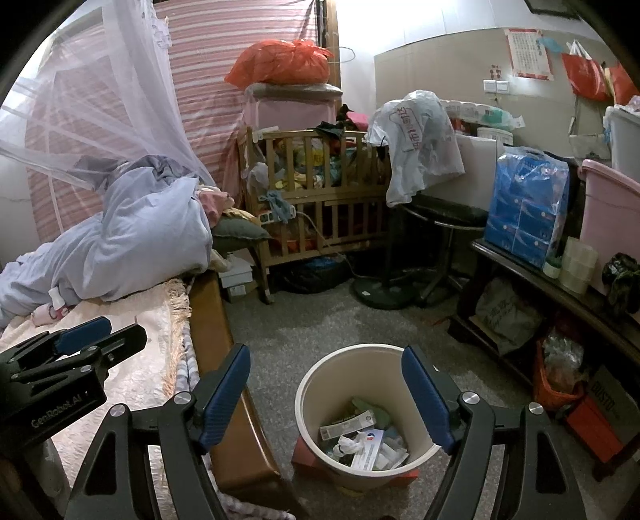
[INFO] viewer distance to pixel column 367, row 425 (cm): 47
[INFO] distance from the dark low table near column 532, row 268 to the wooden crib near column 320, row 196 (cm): 92
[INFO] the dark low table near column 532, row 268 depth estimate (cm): 55
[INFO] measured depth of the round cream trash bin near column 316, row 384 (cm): 46
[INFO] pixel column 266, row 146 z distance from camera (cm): 91
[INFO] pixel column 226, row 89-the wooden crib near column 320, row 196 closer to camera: wooden crib near column 320, row 196
